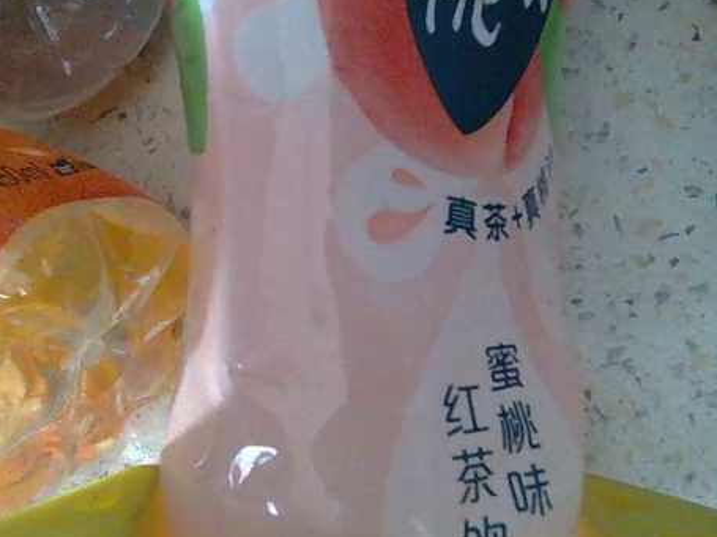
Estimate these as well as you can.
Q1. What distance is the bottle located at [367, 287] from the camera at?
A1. 7.4cm

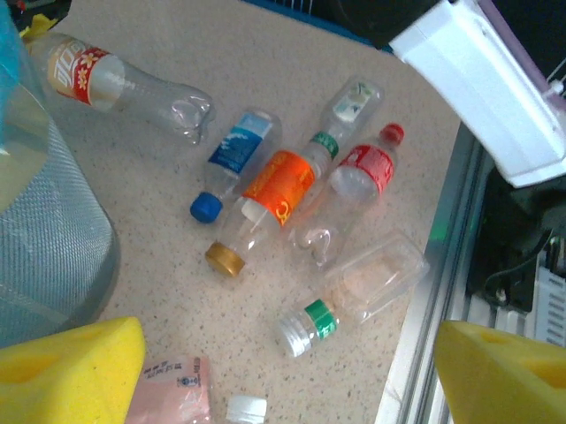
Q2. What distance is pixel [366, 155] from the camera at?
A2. 40.4cm

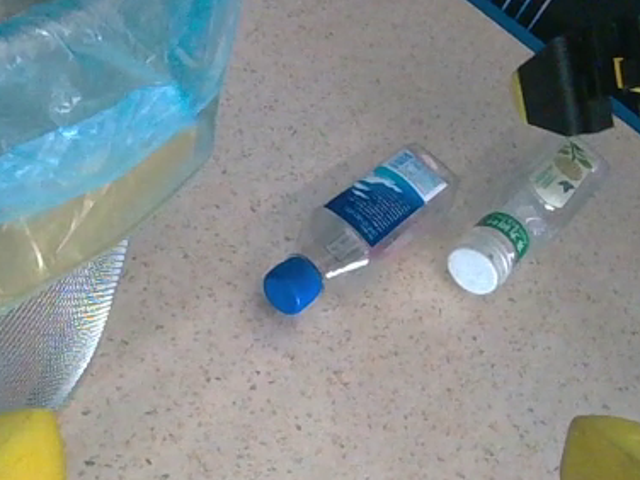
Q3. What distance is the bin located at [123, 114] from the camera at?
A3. 13.4cm

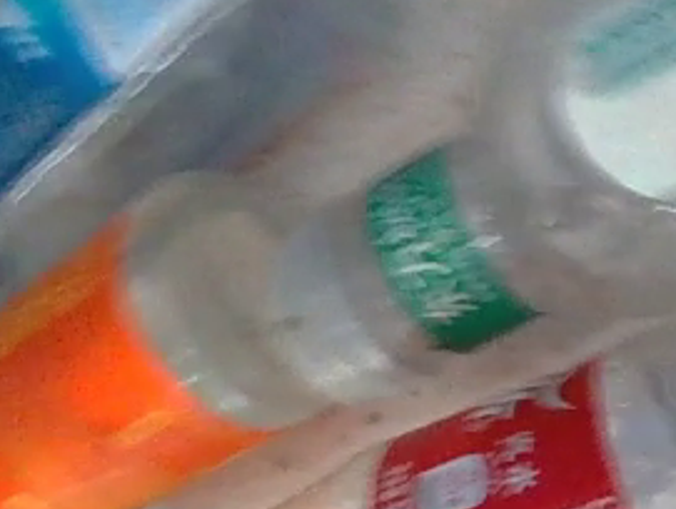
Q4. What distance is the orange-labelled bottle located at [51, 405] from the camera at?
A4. 20.1cm

